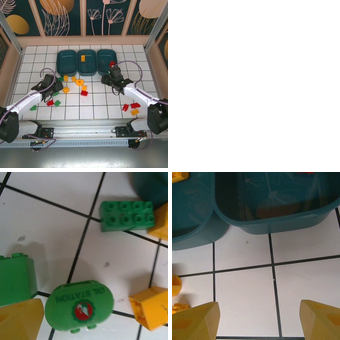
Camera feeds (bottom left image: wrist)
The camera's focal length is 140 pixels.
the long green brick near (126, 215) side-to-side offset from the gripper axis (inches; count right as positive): 1
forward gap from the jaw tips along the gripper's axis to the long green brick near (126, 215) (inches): 4
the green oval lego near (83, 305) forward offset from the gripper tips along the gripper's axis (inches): 1
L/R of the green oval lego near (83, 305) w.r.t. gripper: left
